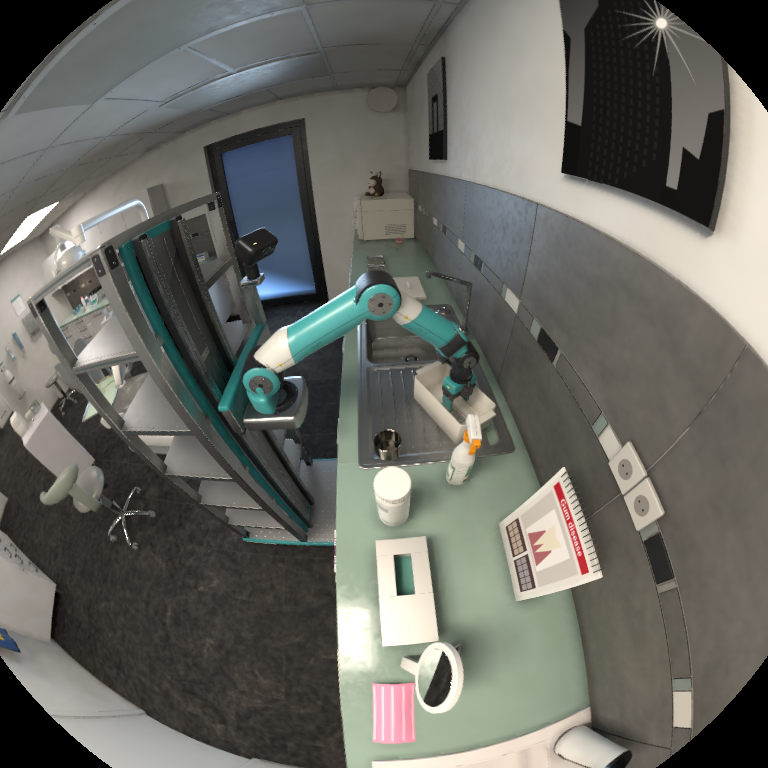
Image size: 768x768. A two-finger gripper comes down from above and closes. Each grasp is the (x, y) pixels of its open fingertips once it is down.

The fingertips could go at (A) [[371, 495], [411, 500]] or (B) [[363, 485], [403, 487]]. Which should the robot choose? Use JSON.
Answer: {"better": "A", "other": "finger_hits_object"}

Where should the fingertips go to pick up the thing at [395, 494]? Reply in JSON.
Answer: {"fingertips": [[372, 493], [413, 491]]}

